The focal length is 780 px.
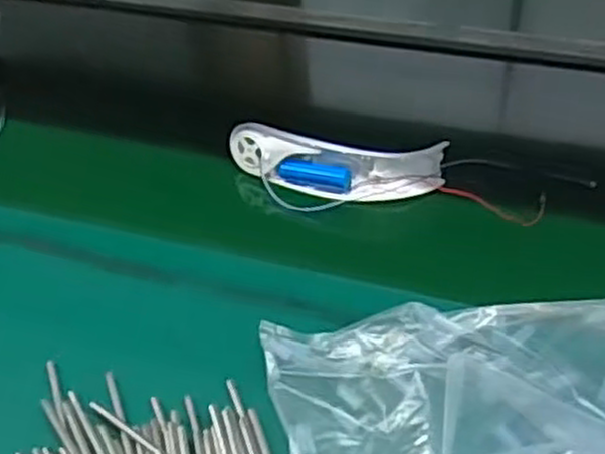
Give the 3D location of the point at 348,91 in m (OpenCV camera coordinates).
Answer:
(0.122, -0.358, 2.049)

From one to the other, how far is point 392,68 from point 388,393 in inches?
62.52

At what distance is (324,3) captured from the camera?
1.928 metres

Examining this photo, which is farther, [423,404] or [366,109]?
[366,109]

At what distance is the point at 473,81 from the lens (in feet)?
6.484

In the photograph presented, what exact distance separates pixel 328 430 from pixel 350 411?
0.070 ft

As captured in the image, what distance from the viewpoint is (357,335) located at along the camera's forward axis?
54.5 cm

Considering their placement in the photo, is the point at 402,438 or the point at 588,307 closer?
the point at 402,438

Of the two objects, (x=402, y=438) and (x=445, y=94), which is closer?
(x=402, y=438)

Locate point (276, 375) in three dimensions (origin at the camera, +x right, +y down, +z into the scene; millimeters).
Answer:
(-17, 101, 528)

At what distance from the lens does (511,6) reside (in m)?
1.774

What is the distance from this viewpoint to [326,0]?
192.5 cm

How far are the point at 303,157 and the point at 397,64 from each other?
136.6 centimetres

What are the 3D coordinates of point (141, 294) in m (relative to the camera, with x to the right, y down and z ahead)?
(-0.128, 0.054, 0.624)

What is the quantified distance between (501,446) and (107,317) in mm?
310

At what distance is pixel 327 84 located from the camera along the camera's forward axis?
2052 millimetres

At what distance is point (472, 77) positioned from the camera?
6.478ft

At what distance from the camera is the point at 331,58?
6.579ft

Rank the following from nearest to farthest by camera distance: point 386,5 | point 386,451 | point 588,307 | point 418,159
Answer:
point 386,451, point 588,307, point 418,159, point 386,5

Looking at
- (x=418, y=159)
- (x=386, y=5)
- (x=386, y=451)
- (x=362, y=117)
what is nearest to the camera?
(x=386, y=451)

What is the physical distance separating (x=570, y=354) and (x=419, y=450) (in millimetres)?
135

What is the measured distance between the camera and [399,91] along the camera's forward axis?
2026 millimetres
